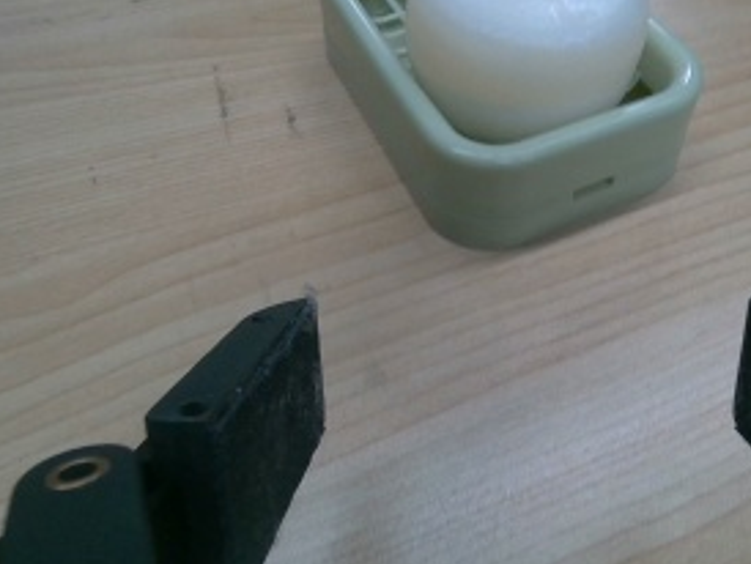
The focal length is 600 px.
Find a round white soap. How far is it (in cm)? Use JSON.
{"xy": [524, 36], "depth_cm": 14.4}
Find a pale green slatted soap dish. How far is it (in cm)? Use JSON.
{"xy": [502, 195], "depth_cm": 15.6}
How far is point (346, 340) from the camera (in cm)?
15.6
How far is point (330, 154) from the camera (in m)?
0.192
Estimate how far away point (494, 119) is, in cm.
15.4
